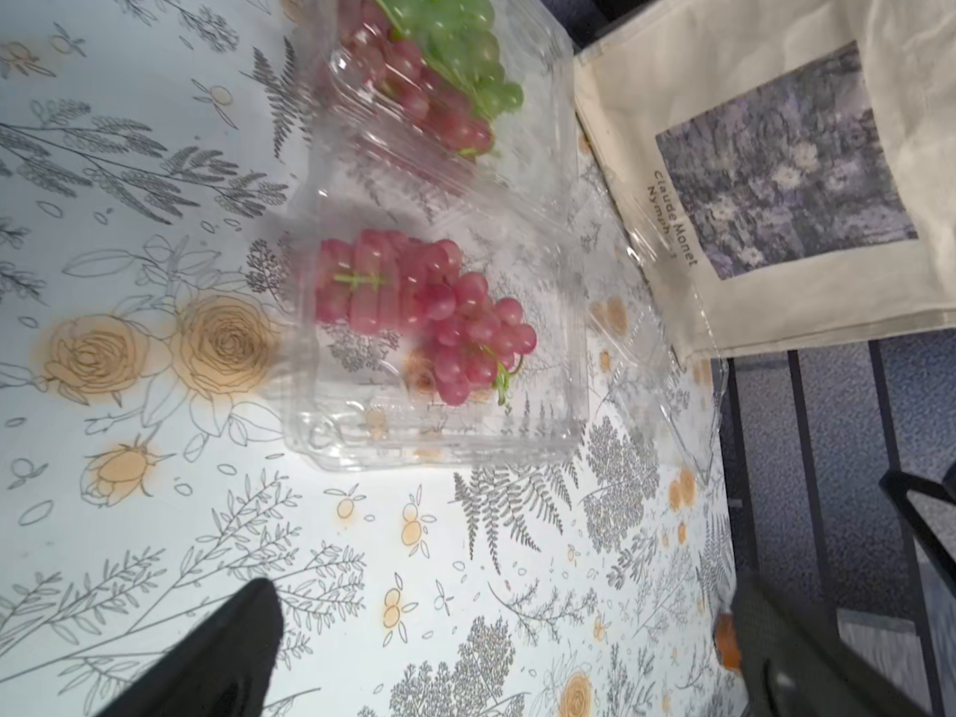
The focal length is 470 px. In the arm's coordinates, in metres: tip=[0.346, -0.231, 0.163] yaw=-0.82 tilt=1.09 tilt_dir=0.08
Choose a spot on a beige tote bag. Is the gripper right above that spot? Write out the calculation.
Beige tote bag: at (781, 113)
Where the gripper would land: (224, 542)
Offset right in the picture: about 0.299 m
Offset up in the picture: about 0.284 m
Picture right, in the arm's axes = (cos(yaw), sin(yaw)) = (cos(-0.82), sin(-0.82)) = (0.682, -0.731)
Picture up, in the arm's axes = (-sin(yaw), cos(yaw)) = (0.731, 0.682)
Move = offset right * picture right + offset up * picture up = 0.299 * (0.682, -0.731) + 0.284 * (0.731, 0.682) = (0.412, -0.025) m
Target = tip + move = (0.346, -0.231) + (0.412, -0.025) = (0.758, -0.256) m
Length of the move = sqrt(0.412^2 + (-0.025)^2) = 0.413 m
Lined up (within 0.02 m)? 0.413 >= 0.02, so no
